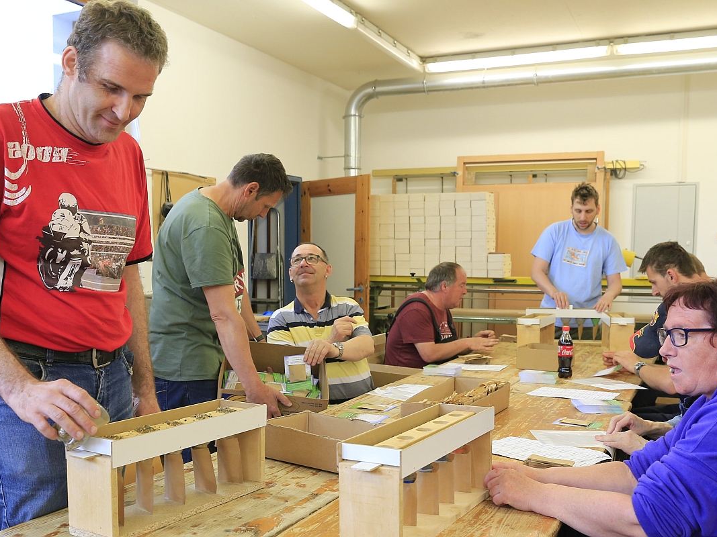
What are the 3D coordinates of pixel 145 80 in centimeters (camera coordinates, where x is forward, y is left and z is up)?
(138, 44, 39)

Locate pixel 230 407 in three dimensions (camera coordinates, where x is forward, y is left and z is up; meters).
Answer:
(1.47, 0.28, -0.30)

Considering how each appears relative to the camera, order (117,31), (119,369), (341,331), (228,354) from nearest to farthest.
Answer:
(117,31) → (119,369) → (228,354) → (341,331)

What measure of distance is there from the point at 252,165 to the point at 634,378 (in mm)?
2026

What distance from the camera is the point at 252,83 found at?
6.47 m

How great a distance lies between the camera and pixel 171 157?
5377mm

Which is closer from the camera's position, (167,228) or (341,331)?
(167,228)

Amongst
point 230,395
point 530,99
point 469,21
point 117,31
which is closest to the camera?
point 117,31

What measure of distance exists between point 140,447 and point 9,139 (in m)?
0.66

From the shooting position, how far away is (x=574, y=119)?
24.7 ft

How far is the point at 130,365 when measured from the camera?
1.64 metres

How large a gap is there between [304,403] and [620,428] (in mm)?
1011

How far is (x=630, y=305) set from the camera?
7.33 metres

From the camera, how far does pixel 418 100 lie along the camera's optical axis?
811 centimetres

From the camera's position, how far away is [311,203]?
7493mm

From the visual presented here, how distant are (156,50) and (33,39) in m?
3.65

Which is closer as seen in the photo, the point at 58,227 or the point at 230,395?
the point at 58,227

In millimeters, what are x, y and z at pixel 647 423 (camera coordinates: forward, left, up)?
(2278, -922, -500)

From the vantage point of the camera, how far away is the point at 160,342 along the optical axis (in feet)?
8.05

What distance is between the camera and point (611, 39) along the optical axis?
698 cm

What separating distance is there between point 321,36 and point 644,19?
9.53ft

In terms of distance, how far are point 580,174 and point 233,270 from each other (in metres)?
5.96

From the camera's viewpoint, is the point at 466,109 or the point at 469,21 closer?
the point at 469,21
